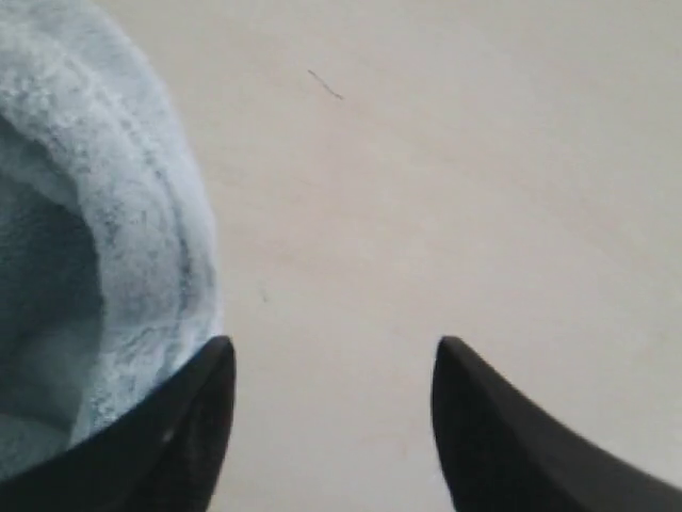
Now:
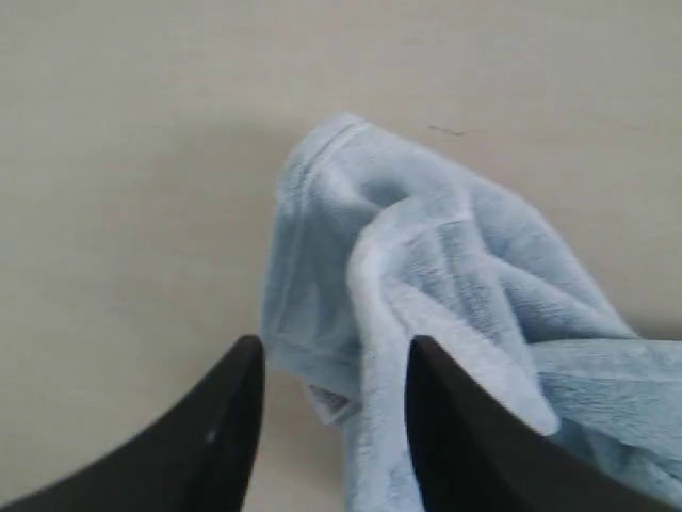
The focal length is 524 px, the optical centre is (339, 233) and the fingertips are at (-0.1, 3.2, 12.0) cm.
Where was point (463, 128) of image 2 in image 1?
[344, 92]
